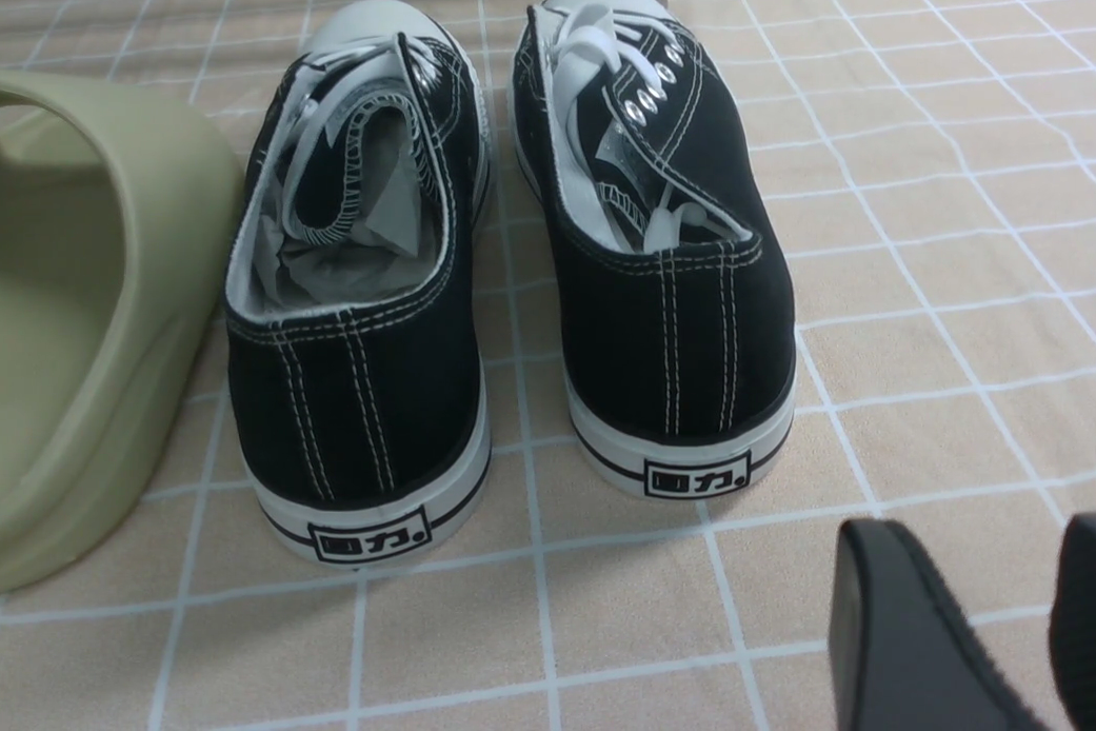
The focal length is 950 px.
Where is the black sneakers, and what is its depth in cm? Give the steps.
Location: (359, 320)
Edges: (225, 284), (472, 282)
Apparent size = sqrt((472 - 225)^2 + (284 - 282)^2) = 247 px
Physical size: about 6.2 cm
Depth = focal length * physical size / apparent size = 950 * 6.2 / 247 = 23.8 cm
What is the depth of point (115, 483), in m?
0.266
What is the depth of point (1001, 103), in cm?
42.0
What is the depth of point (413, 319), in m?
0.232
